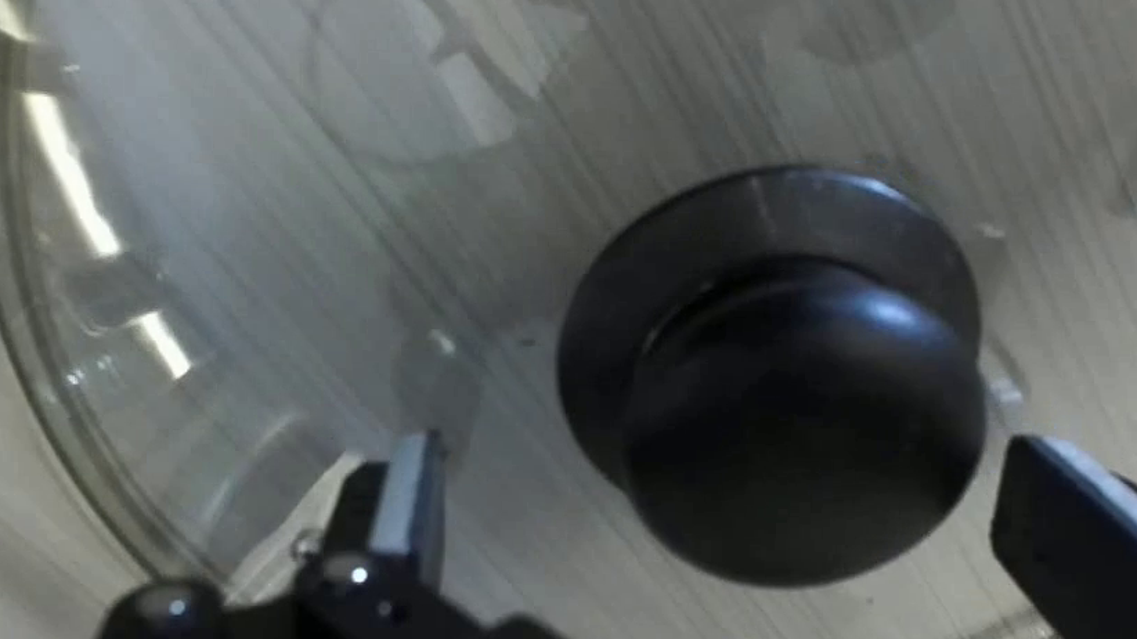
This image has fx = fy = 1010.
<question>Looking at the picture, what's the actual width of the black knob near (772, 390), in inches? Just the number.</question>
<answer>2.5</answer>
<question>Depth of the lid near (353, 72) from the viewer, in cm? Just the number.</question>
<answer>15.8</answer>
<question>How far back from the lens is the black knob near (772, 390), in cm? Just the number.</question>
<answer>14.3</answer>
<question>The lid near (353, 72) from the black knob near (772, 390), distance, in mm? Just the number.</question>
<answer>80</answer>
